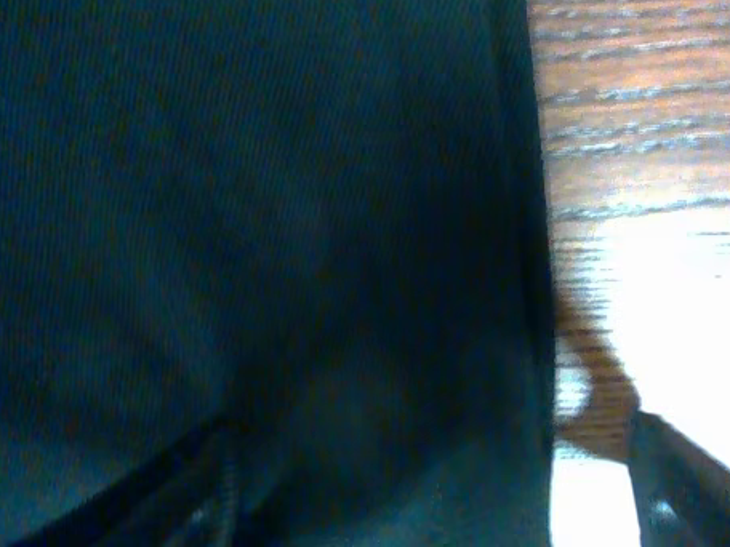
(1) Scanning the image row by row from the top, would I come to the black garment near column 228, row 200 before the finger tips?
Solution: Yes.
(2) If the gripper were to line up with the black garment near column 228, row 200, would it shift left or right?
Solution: Looks like left.
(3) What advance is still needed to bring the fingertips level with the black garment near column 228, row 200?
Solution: Roughly 9 millimetres ahead of the tips.
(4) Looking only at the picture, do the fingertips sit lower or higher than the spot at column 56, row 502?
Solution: In the picture, the fingertips appear higher than the spot at column 56, row 502.
